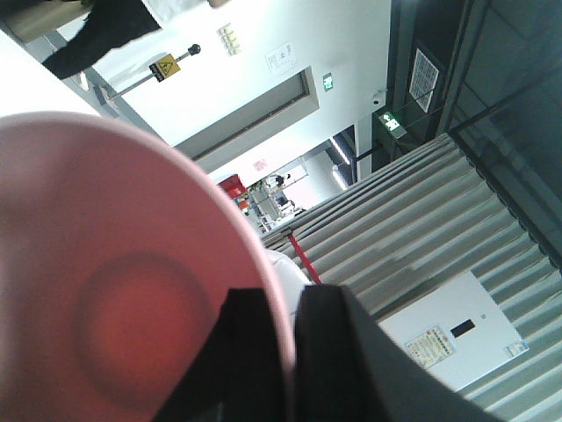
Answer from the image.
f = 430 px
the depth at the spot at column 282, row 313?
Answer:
3.6 inches
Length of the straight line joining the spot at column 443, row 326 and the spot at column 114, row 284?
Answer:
109.8 inches
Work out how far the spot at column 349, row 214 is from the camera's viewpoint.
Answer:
138.9 inches
